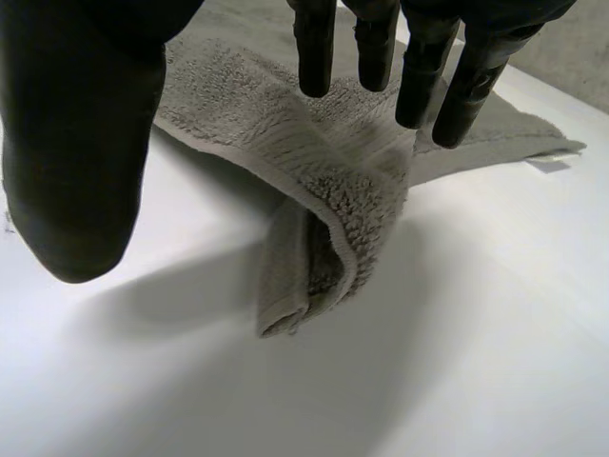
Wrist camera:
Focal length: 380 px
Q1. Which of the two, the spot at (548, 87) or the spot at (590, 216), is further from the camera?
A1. the spot at (548, 87)

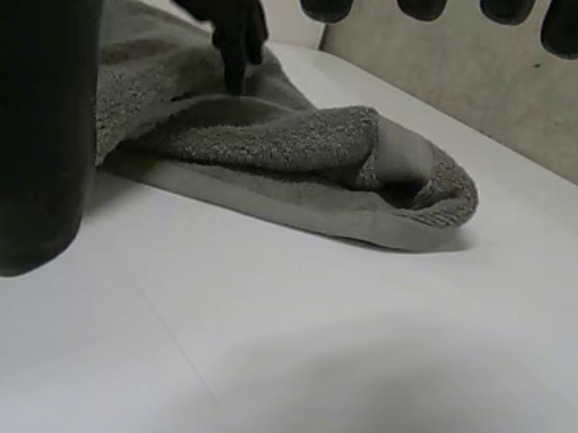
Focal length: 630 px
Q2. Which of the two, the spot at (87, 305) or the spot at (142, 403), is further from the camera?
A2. the spot at (87, 305)

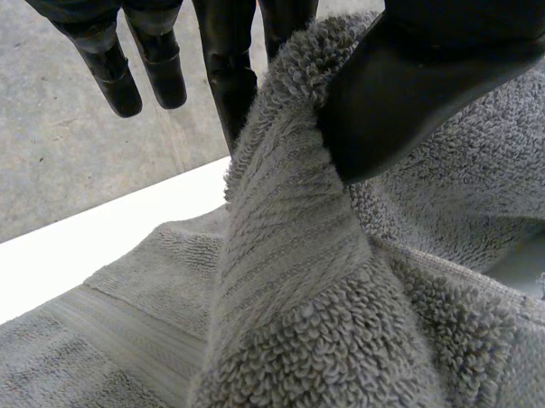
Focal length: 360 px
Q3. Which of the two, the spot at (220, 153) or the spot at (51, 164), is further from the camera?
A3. the spot at (220, 153)

